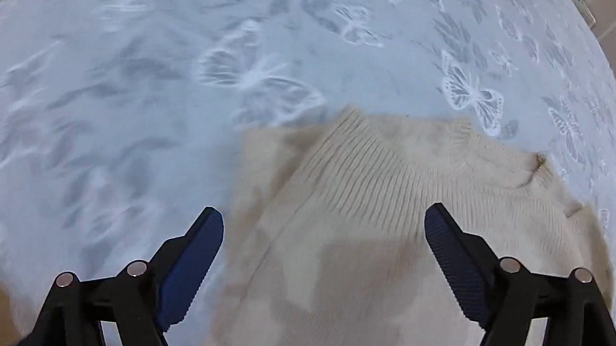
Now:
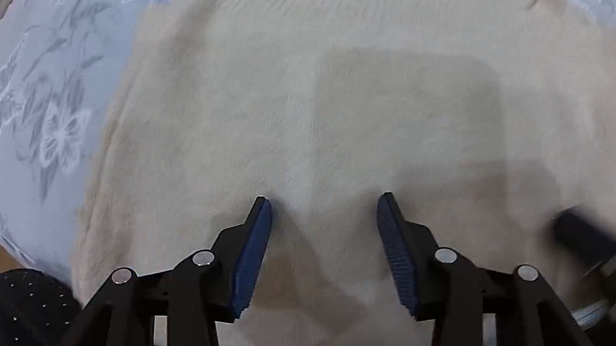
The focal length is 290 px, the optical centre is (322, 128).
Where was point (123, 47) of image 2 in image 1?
[204, 146]
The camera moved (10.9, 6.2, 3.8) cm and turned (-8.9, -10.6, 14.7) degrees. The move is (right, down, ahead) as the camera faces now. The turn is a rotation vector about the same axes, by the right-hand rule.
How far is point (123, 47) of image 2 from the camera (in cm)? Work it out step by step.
In image 1: (204, 146)
Lens distortion: too large to triangulate
Depth ≈ 18.3 cm
